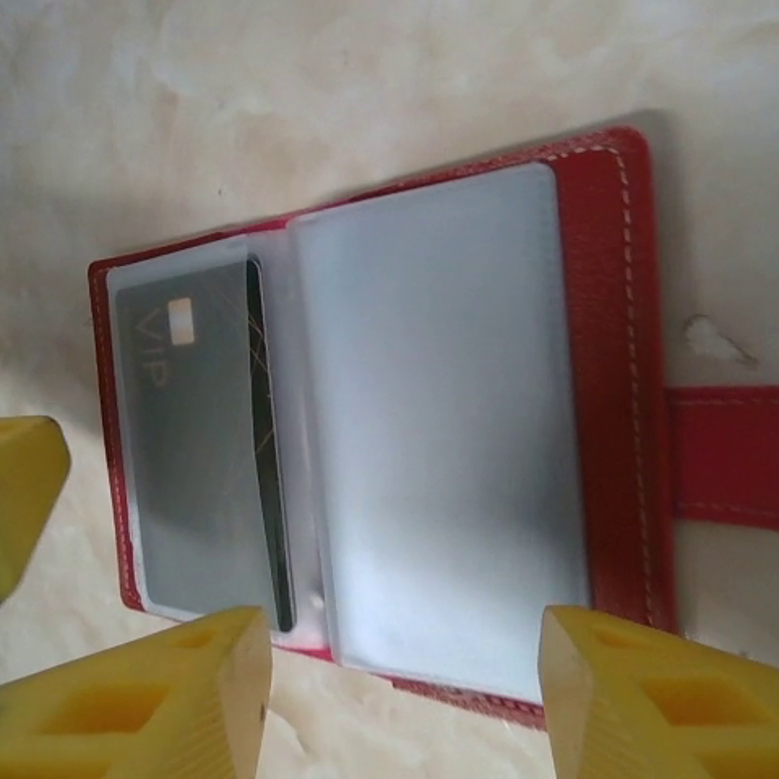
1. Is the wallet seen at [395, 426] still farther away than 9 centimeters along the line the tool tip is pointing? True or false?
false
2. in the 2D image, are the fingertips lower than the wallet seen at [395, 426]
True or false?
true
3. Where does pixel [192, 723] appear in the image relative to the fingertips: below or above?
below
